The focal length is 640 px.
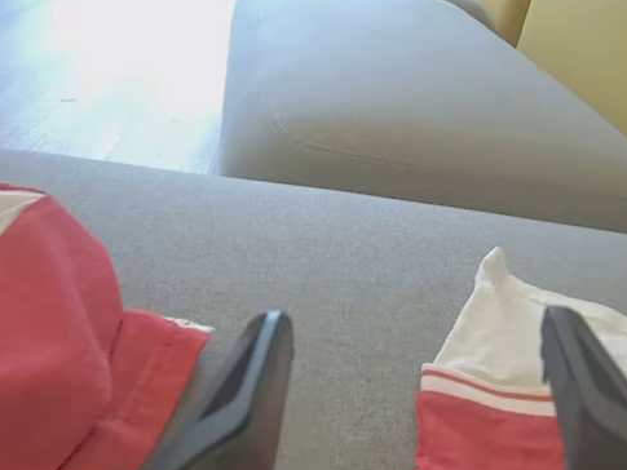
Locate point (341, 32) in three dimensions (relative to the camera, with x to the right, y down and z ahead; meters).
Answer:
(0.044, -0.312, 0.983)

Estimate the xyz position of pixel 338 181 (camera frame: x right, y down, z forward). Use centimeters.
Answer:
(2.6, -5.6, 67.5)

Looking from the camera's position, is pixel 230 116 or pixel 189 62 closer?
pixel 230 116

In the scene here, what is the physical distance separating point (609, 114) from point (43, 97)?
1.140m

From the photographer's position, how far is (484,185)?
2.269 ft

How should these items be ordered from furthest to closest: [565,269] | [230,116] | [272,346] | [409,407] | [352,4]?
[352,4] > [230,116] > [565,269] > [409,407] > [272,346]

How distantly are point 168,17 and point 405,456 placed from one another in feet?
6.922

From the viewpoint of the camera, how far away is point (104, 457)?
226 millimetres

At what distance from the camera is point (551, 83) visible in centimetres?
99.1

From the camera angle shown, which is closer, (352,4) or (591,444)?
(591,444)

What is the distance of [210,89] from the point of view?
5.448 feet

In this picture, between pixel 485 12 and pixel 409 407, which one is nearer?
pixel 409 407

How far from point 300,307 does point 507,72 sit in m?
0.787

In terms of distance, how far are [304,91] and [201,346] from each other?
1.670 feet

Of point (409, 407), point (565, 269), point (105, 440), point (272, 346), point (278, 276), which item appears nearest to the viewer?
point (272, 346)

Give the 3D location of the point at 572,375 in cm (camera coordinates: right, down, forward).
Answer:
(3.7, 2.0, 8.7)

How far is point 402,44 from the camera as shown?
3.284 ft

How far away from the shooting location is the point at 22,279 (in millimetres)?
249

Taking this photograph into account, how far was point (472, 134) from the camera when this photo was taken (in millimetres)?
711

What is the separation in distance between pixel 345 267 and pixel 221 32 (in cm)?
189.4

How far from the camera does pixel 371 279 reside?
1.175 ft

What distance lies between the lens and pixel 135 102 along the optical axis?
149.2 centimetres

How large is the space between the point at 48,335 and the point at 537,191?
0.587 metres
